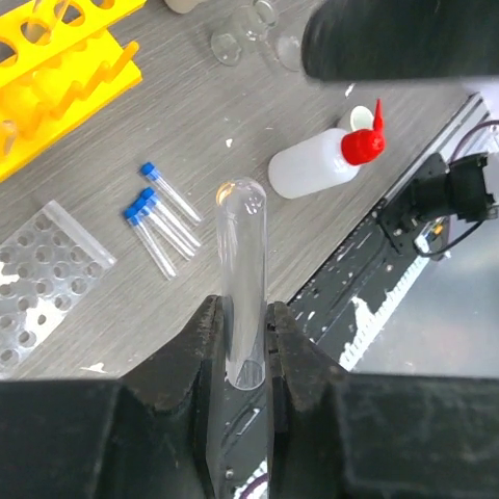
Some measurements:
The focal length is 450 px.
1. Which half, top or bottom, does the lid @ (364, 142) occupy after the frame is given a three-quarter turn clockwise?
top
2. As the wrist camera sees it, which direction, left or right, takes the gripper away from contact with the white squeeze bottle @ (321, 161)?
left
3. If this photo were flipped vertically, would the white squeeze bottle @ (321, 161) appear on the right or left side of the gripper?
right
